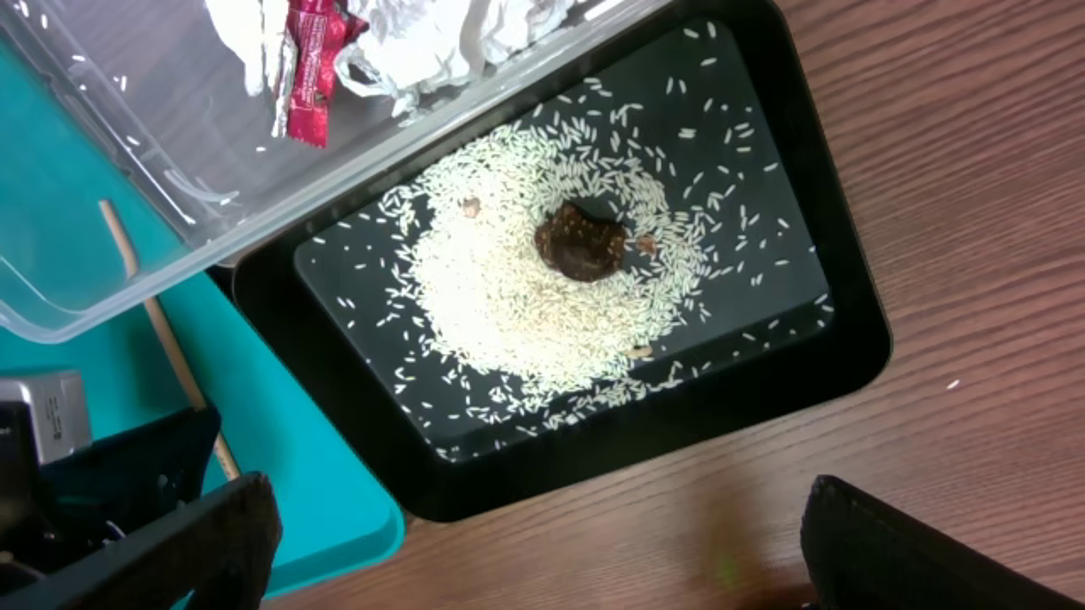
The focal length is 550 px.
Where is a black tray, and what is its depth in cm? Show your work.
Position in the image: (748, 392)
Endpoints: (281, 357), (835, 173)
Apparent span = √((835 − 281)² + (357 − 173)²) = 584 px
True span ≈ 28.0 cm
Distance = focal length × true span / apparent span = 550 × 28.0 / 584 = 26.4 cm
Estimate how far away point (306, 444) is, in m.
0.363
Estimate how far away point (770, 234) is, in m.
0.264
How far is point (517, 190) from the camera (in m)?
0.268
